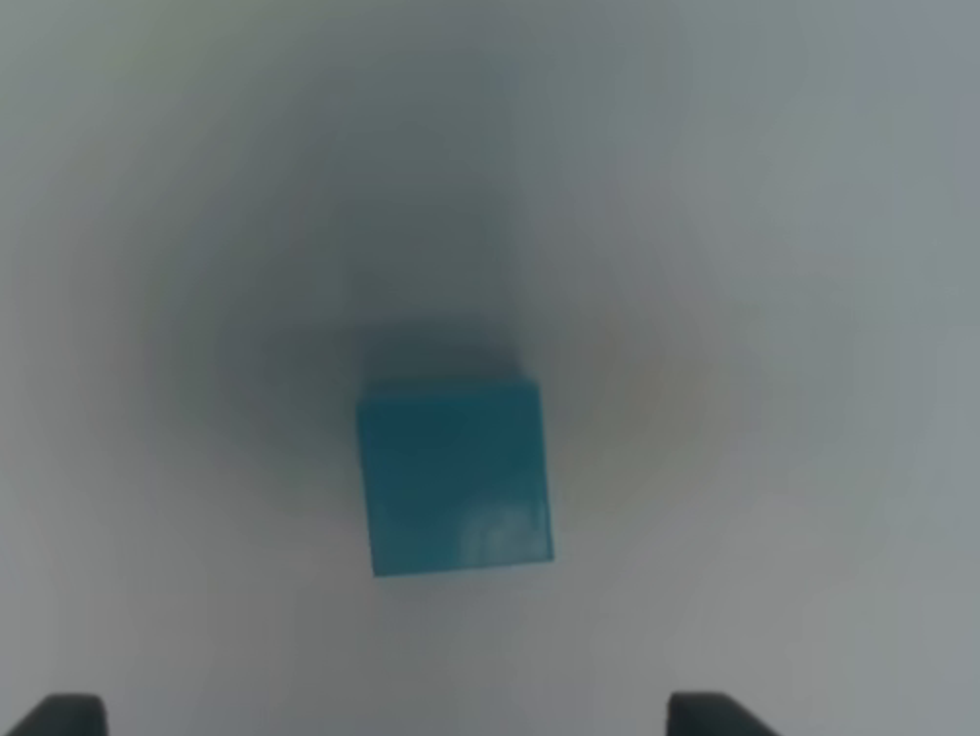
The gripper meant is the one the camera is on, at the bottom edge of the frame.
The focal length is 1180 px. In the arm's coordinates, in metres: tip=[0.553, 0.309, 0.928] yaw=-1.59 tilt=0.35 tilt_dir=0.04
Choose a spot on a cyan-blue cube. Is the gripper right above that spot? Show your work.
Cyan-blue cube: at (453, 451)
Where the gripper would land: (394, 560)
Error right in the picture ≈ 0.013 m
Error up in the picture ≈ 0.022 m
Picture right, in the arm's axes = (cos(yaw), sin(yaw)) = (cos(-1.59), sin(-1.59)) = (-0.019, -1.000)
Picture up, in the arm's axes = (-sin(yaw), cos(yaw)) = (1.000, -0.019)
Move = error right × picture right + error up × picture up = 0.013 × (-0.019, -1.000) + 0.022 × (1.000, -0.019) = (0.022, -0.013) m
Target = tip + move = (0.553, 0.309) + (0.022, -0.013) = (0.575, 0.296) m
Distance to move = √(0.022² + (-0.013)²) = 0.026 m
Lined up (within 0.02 m)? 0.026 ≥ 0.02, so no
